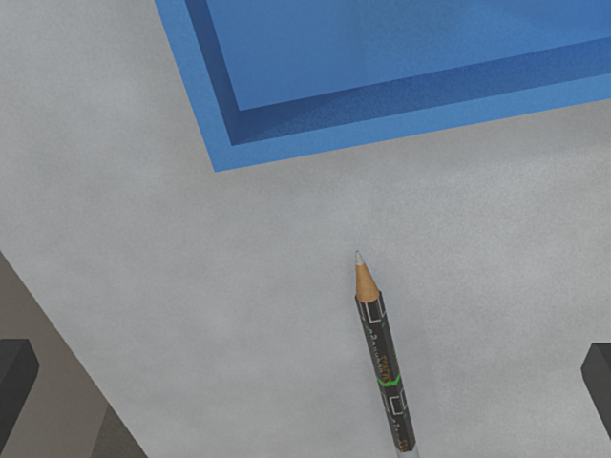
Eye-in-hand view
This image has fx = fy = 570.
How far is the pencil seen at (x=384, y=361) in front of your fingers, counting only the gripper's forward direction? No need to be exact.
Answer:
4 inches.
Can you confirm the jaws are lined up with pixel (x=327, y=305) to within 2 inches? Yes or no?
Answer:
No.
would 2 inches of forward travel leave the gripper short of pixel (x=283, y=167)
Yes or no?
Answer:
Yes.
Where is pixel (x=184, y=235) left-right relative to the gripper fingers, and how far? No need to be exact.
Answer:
Left by 2 inches.
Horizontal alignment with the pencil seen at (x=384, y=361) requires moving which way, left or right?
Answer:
Right.
